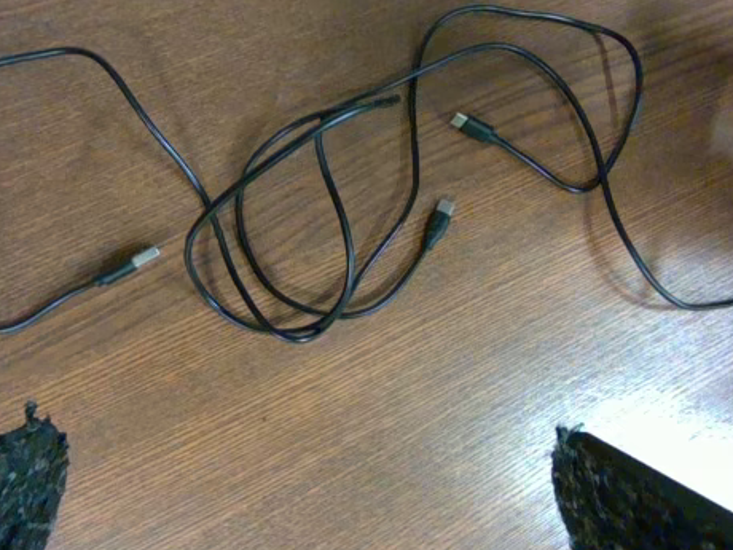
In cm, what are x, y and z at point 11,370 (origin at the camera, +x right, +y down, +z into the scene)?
(-16.5, 4.5, 22.6)

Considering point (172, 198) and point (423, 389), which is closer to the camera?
point (172, 198)

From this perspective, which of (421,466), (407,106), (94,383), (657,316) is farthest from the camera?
(657,316)

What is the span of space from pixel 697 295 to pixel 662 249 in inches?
1.36

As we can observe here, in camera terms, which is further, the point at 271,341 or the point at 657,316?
the point at 657,316

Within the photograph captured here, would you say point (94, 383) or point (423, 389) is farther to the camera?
point (423, 389)

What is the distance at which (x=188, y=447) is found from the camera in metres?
0.24

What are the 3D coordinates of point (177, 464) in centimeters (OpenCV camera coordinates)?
(-9.0, 9.0, 23.9)

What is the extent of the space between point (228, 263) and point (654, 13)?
1.014ft

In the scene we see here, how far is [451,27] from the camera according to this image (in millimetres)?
304

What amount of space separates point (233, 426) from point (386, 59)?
0.700 feet

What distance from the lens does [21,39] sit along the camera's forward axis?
0.24 m

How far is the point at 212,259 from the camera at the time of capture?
255mm

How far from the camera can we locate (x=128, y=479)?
0.23 metres

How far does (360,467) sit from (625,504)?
0.19 metres

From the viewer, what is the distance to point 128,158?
0.821 ft

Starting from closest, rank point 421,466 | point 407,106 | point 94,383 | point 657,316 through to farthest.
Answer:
point 94,383, point 421,466, point 407,106, point 657,316

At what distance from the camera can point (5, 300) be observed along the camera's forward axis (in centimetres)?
22.8

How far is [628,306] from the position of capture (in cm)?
31.0

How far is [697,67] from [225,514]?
382 millimetres

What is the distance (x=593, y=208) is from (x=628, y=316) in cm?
6.5

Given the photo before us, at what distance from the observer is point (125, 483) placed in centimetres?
23.3

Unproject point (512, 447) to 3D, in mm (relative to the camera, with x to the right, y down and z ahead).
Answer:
(77, 91, 282)
